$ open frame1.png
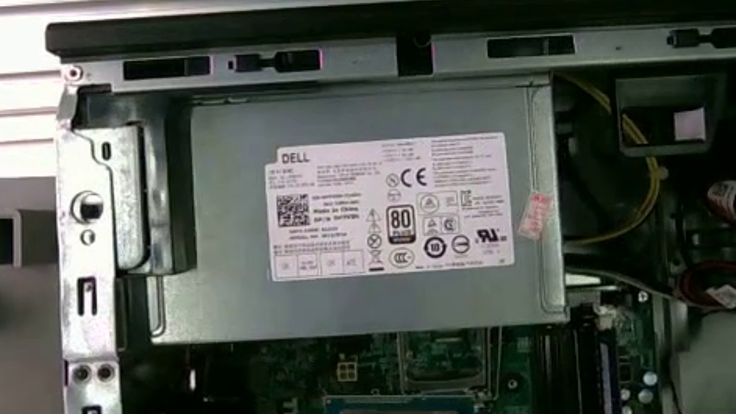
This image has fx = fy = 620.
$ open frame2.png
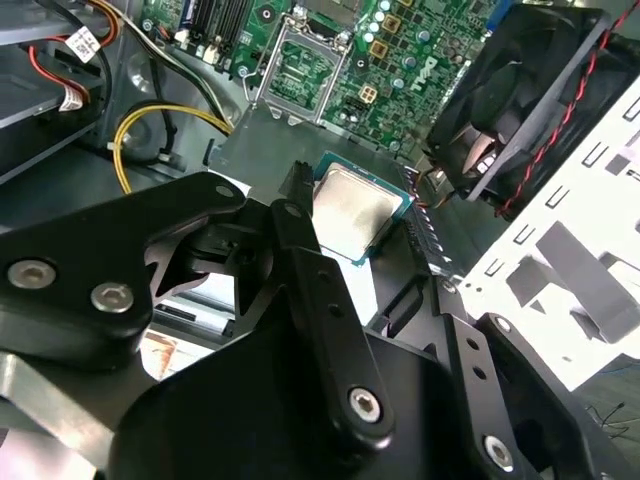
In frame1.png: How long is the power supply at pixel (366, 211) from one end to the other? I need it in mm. 115 mm.
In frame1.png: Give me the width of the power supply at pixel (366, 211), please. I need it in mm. My estimate is 78 mm.
